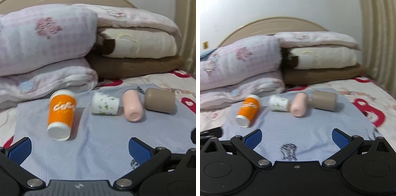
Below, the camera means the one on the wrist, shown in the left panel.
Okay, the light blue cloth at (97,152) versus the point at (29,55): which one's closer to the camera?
The light blue cloth at (97,152).

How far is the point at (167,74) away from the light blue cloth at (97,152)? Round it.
70 cm.

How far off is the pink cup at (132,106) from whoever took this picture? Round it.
45 cm.

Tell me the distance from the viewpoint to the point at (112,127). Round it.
44 cm.

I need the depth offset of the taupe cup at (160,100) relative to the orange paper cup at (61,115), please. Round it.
10 cm.

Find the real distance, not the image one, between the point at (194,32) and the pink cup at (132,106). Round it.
119 cm.

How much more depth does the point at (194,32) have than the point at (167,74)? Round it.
24 cm.

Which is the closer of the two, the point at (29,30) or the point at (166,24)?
The point at (29,30).

